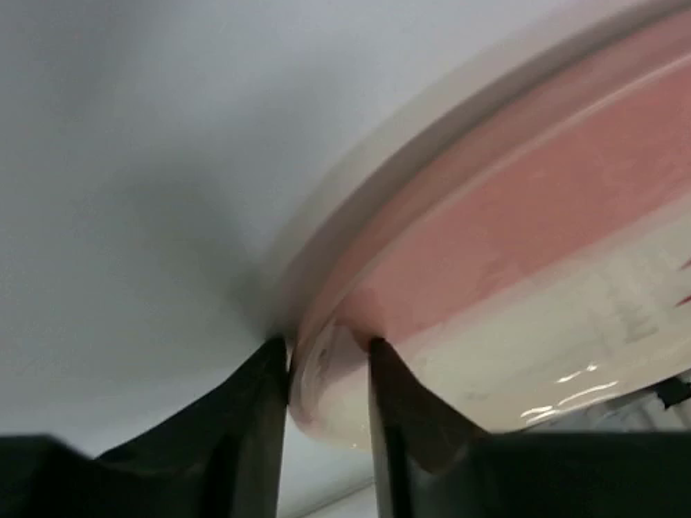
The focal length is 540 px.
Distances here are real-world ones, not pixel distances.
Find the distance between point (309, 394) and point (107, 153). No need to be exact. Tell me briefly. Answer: 0.10 m or so.
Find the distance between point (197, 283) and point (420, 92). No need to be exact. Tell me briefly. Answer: 0.06 m or so.
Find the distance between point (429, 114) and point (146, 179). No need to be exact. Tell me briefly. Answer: 0.05 m or so.
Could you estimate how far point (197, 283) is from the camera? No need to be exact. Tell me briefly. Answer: It's roughly 0.11 m from the lens.
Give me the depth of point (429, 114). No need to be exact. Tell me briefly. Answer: Around 0.09 m.
